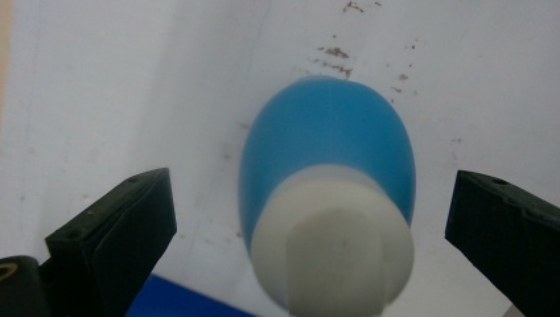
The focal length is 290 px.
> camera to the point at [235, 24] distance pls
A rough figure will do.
About 22cm.
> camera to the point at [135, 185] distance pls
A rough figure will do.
About 8cm.
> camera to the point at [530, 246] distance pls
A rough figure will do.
About 7cm.
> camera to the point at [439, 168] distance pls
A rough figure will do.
About 24cm.
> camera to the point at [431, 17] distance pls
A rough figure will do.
About 21cm.
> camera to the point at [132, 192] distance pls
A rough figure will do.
About 8cm.
